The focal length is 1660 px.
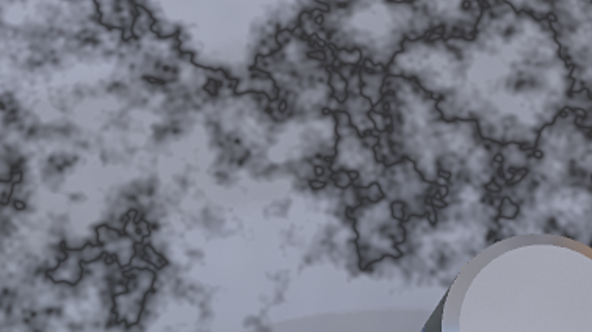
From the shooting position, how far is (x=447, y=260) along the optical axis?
0.57 meters

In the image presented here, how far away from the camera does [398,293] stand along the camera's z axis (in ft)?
1.86

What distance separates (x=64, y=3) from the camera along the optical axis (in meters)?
0.59

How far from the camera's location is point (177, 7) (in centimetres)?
59.2

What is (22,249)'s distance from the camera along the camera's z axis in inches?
22.20

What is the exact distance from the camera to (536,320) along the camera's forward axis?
42.9 cm

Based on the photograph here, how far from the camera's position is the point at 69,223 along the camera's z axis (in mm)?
567
